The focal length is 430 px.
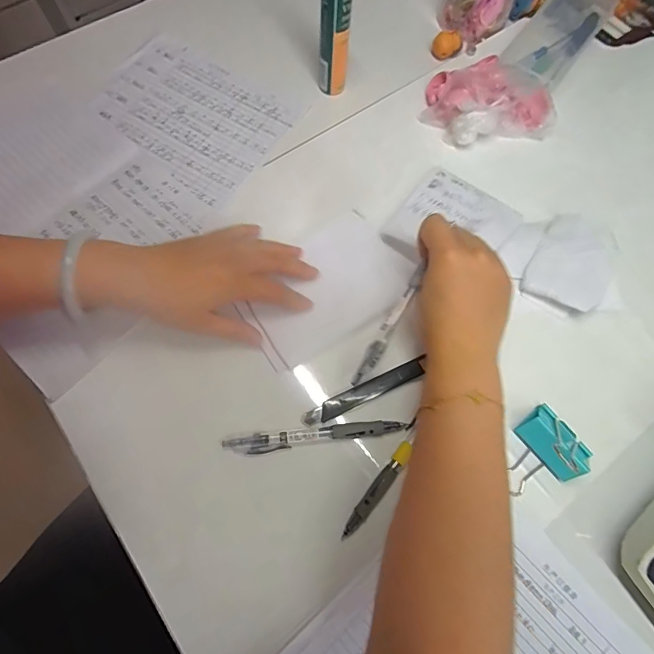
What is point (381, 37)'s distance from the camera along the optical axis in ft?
1.667

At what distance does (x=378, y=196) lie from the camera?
1.361ft

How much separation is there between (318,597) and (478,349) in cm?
20.2

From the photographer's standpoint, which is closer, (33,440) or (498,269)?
(498,269)

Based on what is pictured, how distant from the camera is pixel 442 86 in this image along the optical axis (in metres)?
0.437

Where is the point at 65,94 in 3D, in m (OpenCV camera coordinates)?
(-0.276, -0.245, 0.449)

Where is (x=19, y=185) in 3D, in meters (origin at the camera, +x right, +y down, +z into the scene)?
(-0.296, -0.136, 0.410)

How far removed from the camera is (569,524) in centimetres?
32.4

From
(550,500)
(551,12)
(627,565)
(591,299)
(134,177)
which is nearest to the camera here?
(627,565)

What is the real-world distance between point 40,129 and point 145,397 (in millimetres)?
304

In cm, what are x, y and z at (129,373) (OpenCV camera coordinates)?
(-16.3, 3.8, 35.3)

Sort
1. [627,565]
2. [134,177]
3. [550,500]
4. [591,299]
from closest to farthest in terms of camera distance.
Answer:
[627,565]
[550,500]
[591,299]
[134,177]

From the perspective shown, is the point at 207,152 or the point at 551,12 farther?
the point at 551,12

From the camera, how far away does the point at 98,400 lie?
1.136 feet

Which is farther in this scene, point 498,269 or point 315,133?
point 315,133

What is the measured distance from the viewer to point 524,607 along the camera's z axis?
29.9 cm

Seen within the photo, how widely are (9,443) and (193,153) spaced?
0.411m

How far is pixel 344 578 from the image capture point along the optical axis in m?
0.301

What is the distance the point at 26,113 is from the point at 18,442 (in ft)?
1.230

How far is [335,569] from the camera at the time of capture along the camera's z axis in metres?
0.305

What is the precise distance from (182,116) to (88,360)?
26.8cm

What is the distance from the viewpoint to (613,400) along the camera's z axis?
35.8cm

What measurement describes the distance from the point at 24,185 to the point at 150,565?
364 millimetres
